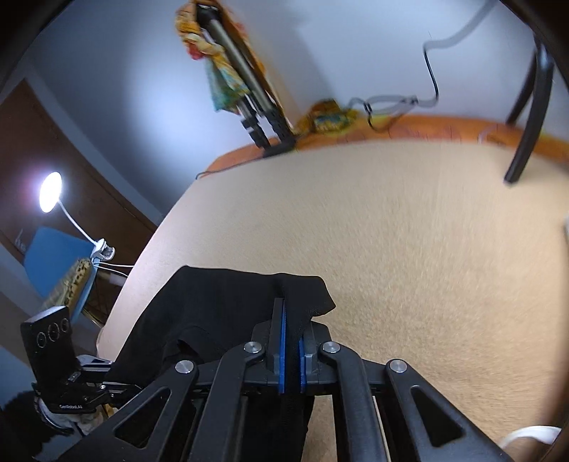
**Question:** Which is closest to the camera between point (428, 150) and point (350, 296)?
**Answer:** point (350, 296)

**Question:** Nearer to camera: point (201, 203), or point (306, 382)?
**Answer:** Point (306, 382).

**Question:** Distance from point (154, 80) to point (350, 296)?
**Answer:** The distance is about 26.5 inches.

